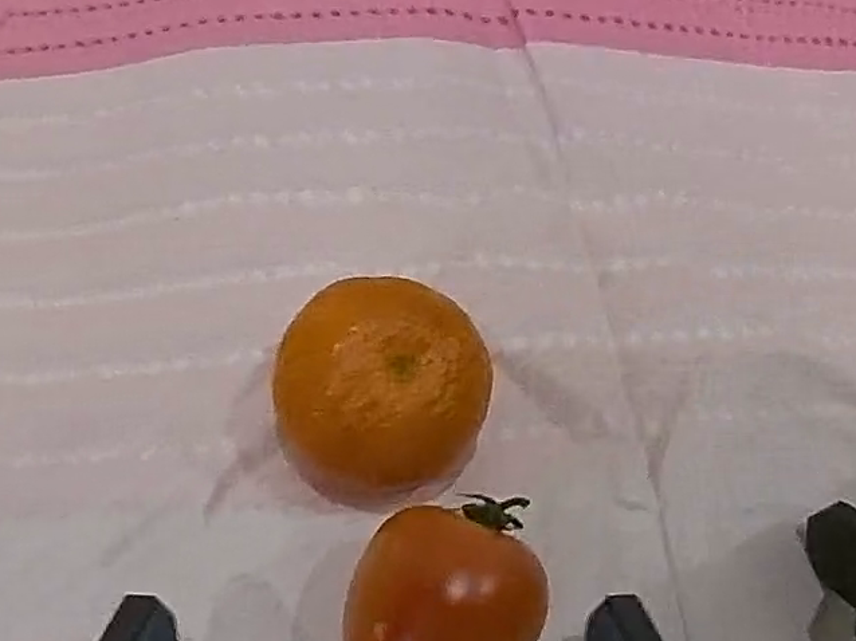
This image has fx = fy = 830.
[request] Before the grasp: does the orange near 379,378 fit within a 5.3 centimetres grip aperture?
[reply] yes
